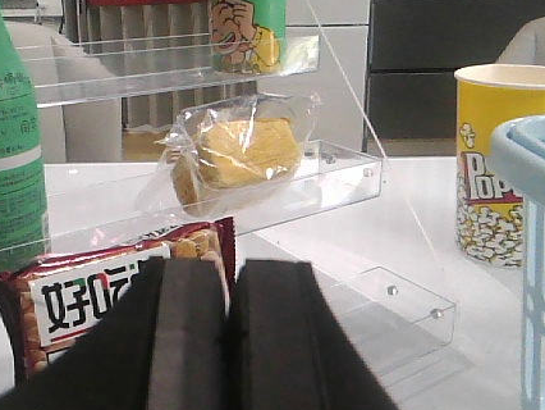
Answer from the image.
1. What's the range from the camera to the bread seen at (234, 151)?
about 424 mm
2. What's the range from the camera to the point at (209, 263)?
about 114 mm
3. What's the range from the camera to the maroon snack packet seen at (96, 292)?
about 338 mm
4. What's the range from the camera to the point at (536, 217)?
about 353 mm
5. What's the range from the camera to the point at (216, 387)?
about 82 mm
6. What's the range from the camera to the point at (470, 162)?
about 608 mm
